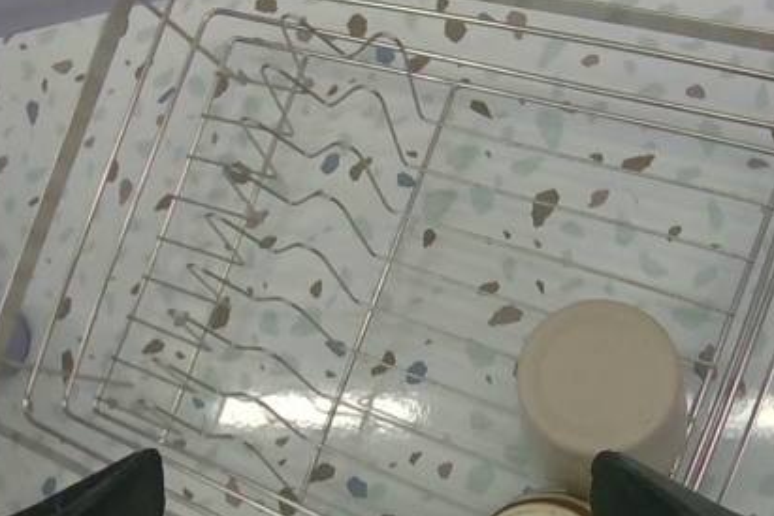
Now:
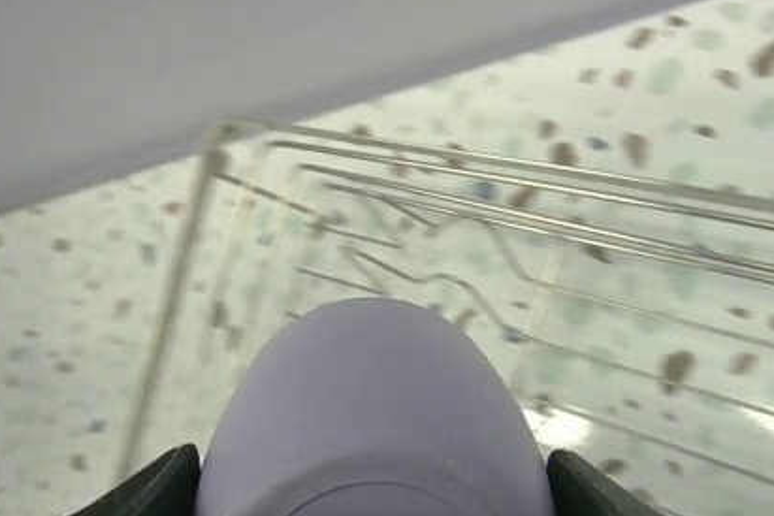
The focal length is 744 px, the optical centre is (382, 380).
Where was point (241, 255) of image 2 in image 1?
[139, 112]
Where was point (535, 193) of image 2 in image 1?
[430, 61]
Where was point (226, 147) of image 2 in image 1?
[127, 10]
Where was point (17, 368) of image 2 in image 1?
out of view
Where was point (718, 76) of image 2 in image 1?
out of view
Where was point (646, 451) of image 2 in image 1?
[516, 273]
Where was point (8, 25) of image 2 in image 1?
out of view
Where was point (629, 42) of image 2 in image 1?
out of view
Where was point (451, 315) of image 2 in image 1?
[347, 163]
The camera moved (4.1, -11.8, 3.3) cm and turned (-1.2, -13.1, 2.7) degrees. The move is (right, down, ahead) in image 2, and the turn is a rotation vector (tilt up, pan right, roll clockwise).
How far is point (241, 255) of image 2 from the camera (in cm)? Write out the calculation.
In image 1: (139, 112)
Lens distortion: small
With the camera's turn undone = (139, 112) rotated by (1.2, 13.1, -2.7) degrees = (304, 115)
Disparity in y = 115 − 255 = -140 px
Pixels from centre = 115 − 380 = -265 px
Depth = (focal length × move down − pixels from centre × move ahead) / disparity = (744 × (-11.8) − (-265) × 3.3) / (-140) = (-8779.2 − (-874.5)) / (-140) = -7904.7 / (-140) = 56.5 cm
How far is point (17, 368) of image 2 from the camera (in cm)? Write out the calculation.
In image 1: out of view, so can't triangulate
Depth by eye ≈ 70.3 cm
